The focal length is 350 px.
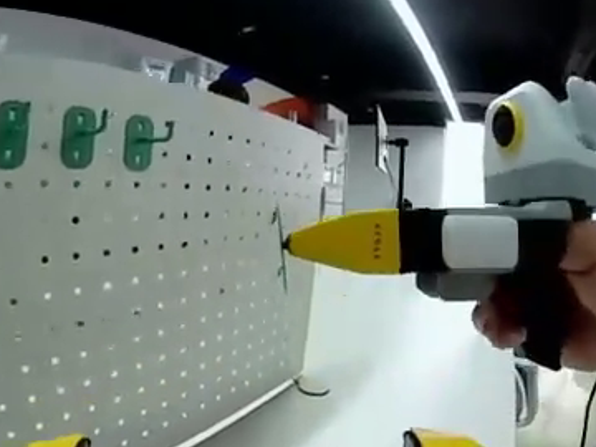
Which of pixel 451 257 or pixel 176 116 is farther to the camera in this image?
pixel 176 116

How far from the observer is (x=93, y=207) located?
219 mm

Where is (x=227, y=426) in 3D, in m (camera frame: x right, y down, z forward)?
(-0.080, 0.246, 0.369)

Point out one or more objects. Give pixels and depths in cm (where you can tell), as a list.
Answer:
- thin green hook assembly (283, 255)
- white perforated mounting plate (42, 318): 18.6 cm

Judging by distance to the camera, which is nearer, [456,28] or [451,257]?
[451,257]

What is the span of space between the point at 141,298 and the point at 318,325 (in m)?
0.562

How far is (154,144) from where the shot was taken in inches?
10.24

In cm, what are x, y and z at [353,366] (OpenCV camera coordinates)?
(10.4, 24.7, 57.6)

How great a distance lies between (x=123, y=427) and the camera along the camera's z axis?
9.65 inches

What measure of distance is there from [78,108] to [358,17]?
11.526 feet

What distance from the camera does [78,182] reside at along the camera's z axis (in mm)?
208

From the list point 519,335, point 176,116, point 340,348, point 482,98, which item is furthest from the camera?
point 482,98

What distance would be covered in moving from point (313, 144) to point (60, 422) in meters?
0.434

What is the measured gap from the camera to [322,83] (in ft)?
15.096

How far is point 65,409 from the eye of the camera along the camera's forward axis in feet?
0.647

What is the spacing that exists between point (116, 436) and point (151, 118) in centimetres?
27.8

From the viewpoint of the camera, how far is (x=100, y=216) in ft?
0.736

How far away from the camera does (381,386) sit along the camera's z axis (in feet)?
1.671
